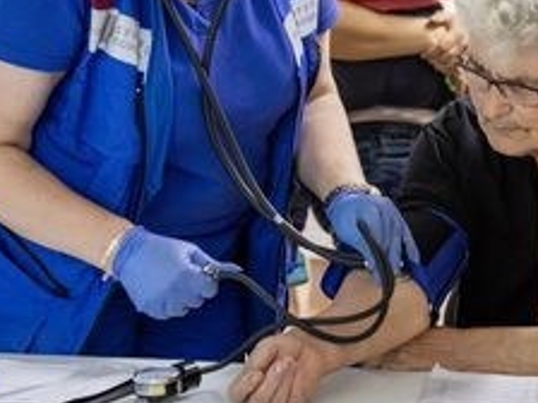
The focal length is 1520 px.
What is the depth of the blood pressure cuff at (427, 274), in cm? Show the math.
Edge pixels: (328, 266), (453, 297)
Physical span ~ 14.9 cm
Span in the image = sqrt((453 - 328)**2 + (297 - 266)**2) = 129 px
Distance = focal length * physical span / span in the image = 1520 * 14.9 / 129 = 175.6 cm
